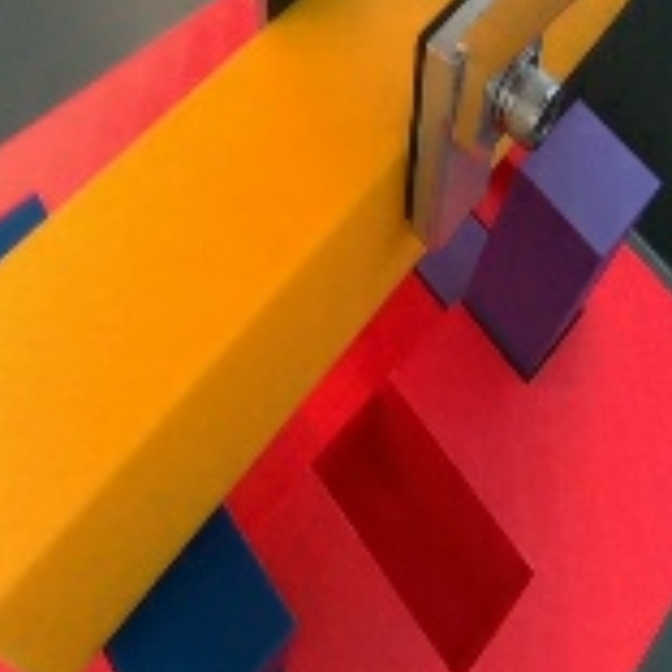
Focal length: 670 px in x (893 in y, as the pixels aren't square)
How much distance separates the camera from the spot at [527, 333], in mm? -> 211
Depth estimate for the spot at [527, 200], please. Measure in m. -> 0.186
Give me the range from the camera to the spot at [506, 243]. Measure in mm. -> 200
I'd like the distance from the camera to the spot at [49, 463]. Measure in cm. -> 9.3
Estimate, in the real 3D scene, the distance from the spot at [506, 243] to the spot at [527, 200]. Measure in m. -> 0.017
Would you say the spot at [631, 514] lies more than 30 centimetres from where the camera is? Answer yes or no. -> no
